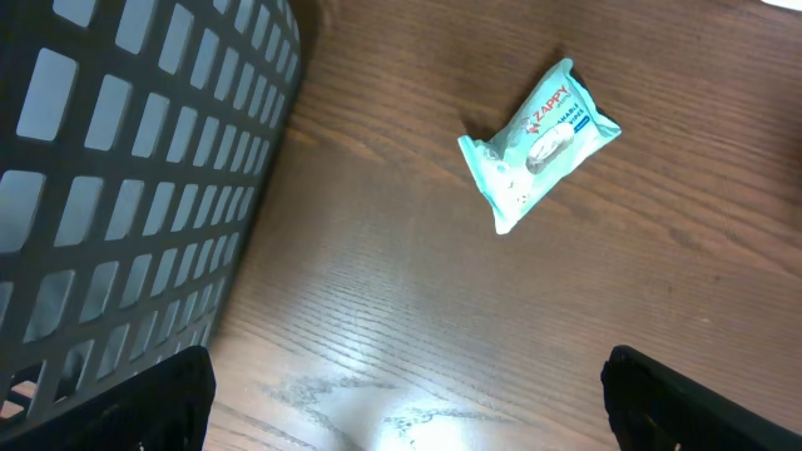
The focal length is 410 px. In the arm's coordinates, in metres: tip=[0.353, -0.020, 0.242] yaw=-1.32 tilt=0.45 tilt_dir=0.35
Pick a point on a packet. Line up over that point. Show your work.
Packet: at (560, 129)
Going straight down, the gripper lands at: (418, 264)
Offset right in the image ~ 0.104 m
Offset up in the image ~ 0.104 m
Image right, in the arm's axes = (cos(yaw), sin(yaw)) = (cos(-1.32), sin(-1.32)) = (0.248, -0.969)
Image up, in the arm's axes = (-sin(yaw), cos(yaw)) = (0.969, 0.248)
Move = offset right * image right + offset up * image up = 0.104 * (0.248, -0.969) + 0.104 * (0.969, 0.248) = (0.127, -0.075) m
Target = tip + move = (0.353, -0.020) + (0.127, -0.075) = (0.480, -0.095) m
Length of the move = sqrt(0.127**2 + (-0.075)**2) = 0.147 m
Lined up before the move (within 0.02 m)? 0.147 >= 0.02, so no
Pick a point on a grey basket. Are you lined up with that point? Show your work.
Grey basket: at (148, 83)
Going straight down, the gripper lands at: (418, 264)
Offset right in the image ~ -0.103 m
Offset up in the image ~ 0.088 m
Image right, in the arm's axes = (cos(yaw), sin(yaw)) = (cos(-1.32), sin(-1.32)) = (0.248, -0.969)
Image up, in the arm's axes = (-sin(yaw), cos(yaw)) = (0.969, 0.248)
Move = offset right * image right + offset up * image up = -0.103 * (0.248, -0.969) + 0.088 * (0.969, 0.248) = (0.060, 0.122) m
Target = tip + move = (0.353, -0.020) + (0.060, 0.122) = (0.413, 0.102) m
Length of the move = sqrt(0.060**2 + 0.122**2) = 0.136 m
Lined up (within 0.02 m)? 0.136 >= 0.02, so no
